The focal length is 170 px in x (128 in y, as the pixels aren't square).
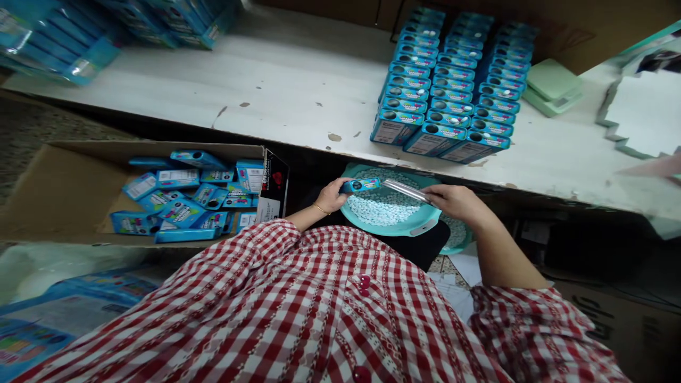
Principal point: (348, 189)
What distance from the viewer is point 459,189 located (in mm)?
277

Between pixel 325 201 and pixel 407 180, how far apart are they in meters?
0.34

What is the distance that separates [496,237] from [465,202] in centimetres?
7.3

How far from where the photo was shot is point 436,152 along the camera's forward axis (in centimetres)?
36.3

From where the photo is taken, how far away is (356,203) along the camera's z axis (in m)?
0.56

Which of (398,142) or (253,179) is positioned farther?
(253,179)

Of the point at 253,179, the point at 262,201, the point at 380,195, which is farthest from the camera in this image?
the point at 380,195

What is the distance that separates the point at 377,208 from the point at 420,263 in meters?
0.23

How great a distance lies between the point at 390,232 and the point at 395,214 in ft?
0.40

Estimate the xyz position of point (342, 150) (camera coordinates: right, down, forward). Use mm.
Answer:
(-15, -121, 387)

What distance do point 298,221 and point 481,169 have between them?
1.472 ft

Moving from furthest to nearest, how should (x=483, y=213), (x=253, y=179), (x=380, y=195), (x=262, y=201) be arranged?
(x=380, y=195), (x=253, y=179), (x=262, y=201), (x=483, y=213)

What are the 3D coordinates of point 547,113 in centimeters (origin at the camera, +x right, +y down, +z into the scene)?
(51.2, -26.0, 42.8)

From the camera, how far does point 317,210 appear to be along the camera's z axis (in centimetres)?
36.4

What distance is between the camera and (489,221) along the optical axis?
0.24 meters

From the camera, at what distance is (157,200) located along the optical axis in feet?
1.62

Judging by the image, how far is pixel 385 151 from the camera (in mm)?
389

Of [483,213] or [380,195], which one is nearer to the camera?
[483,213]

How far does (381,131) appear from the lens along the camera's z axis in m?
0.34

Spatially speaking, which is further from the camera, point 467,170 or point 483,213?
point 467,170

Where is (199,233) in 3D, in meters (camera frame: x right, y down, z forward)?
(-0.344, 0.135, 0.382)

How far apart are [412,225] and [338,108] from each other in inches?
18.30

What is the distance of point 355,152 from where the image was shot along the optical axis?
38.4cm
